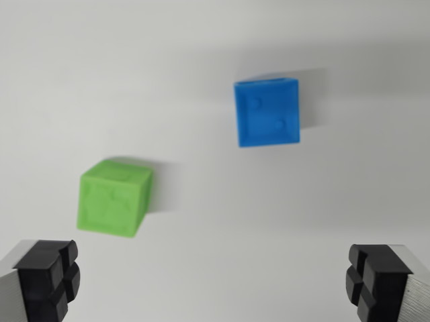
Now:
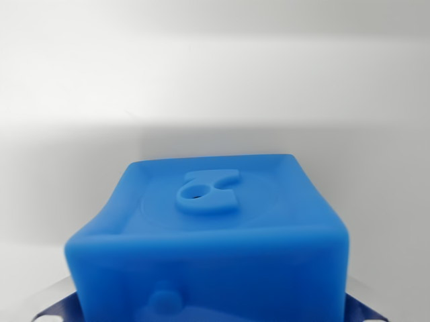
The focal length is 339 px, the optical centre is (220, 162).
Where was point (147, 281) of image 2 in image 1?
[252, 94]
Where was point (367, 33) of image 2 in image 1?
[311, 33]
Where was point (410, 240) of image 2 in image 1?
[334, 107]
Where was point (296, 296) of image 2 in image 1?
[289, 99]
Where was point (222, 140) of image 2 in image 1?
[264, 72]
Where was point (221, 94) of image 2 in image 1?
[264, 56]
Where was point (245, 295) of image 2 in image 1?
[276, 98]
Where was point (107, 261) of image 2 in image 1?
[243, 89]
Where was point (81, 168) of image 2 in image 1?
[216, 84]
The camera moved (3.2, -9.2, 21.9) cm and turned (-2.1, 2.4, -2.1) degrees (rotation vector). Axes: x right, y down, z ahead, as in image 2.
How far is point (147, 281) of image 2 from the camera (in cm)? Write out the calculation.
In image 1: (252, 94)
Lens distortion: small
Corrected for the turn = (252, 94) rotated by (2.1, -2.4, 2.1) degrees = (241, 82)
Parallax in y = 82 − 281 = -199 px
Pixels from centre = 82 − 162 = -80 px
Depth = (focal length × move down − pixels from centre × move ahead) ÷ parallax = (339 × (-9.2) − (-80) × 21.9) ÷ (-199) = (-3118.8 − (-1752)) ÷ (-199) = -1366.8 ÷ (-199) = 6.9 cm
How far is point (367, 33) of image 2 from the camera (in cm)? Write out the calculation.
In image 1: (311, 33)
Lens distortion: small
Corrected for the turn = (311, 33) rotated by (2.1, -2.4, 2.1) degrees = (302, 23)
Parallax in x = 302 − 367 = -65 px
Pixels from centre = 302 − 220 = 82 px
Depth = (focal length × move right − pixels from centre × move ahead) ÷ parallax = (339 × 3.2 − 82 × 21.9) ÷ (-65) = (1084.8 − 1795.8) ÷ (-65) = -711 ÷ (-65) = 10.9 cm
